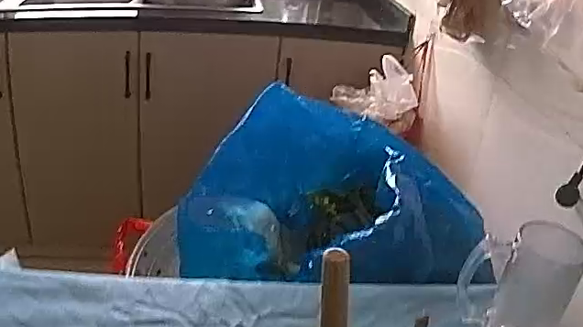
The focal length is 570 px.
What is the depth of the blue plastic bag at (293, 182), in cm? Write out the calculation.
Actual span ≈ 40.2 cm
Endpoints: (197, 179), (457, 188)
Span in the image = √((457 − 197)² + (188 − 179)²) = 260 px
Depth = focal length × actual span ÷ span in the image = 570 × 40.2 ÷ 260 = 88.1 cm
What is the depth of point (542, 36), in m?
0.68
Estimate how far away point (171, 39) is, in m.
1.36
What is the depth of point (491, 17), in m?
1.02
